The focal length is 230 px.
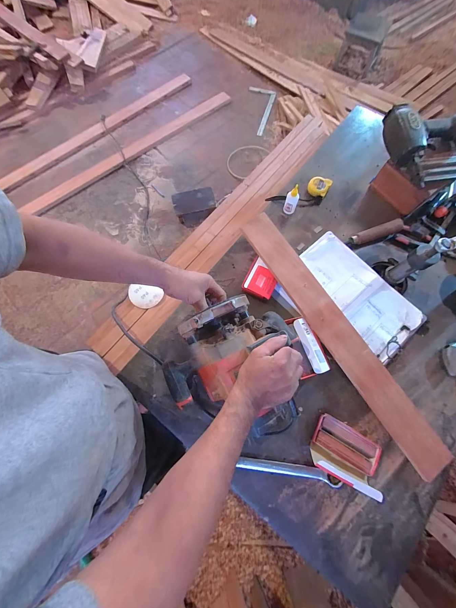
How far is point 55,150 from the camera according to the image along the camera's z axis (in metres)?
1.82

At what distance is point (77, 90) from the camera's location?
6.053ft

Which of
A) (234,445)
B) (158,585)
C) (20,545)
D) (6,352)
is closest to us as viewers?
(20,545)

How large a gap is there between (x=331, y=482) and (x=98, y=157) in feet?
7.54

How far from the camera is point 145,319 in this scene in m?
0.61

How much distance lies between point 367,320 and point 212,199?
1282 mm

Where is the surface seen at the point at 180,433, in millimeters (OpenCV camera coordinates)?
(-104, 284, 501)

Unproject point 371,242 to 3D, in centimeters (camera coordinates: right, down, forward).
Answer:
(39.1, -16.7, 62.7)

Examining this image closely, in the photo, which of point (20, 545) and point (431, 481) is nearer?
point (20, 545)

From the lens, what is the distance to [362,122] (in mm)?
775

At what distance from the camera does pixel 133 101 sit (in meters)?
1.92

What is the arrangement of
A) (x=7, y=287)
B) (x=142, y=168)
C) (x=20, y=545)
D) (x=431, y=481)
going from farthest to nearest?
(x=142, y=168), (x=7, y=287), (x=431, y=481), (x=20, y=545)

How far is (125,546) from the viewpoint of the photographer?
22.8 centimetres

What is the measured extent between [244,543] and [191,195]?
1938 millimetres

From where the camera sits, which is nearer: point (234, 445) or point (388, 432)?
point (234, 445)

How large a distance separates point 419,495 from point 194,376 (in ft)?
1.69

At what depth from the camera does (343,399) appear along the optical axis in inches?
20.22

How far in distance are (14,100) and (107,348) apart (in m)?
2.46

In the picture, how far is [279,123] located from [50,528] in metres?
2.46

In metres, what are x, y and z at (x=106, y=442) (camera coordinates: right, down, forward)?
(-0.160, 0.184, 0.304)

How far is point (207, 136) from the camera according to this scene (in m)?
1.85

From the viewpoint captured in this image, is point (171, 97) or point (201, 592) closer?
point (201, 592)

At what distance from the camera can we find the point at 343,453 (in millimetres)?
472
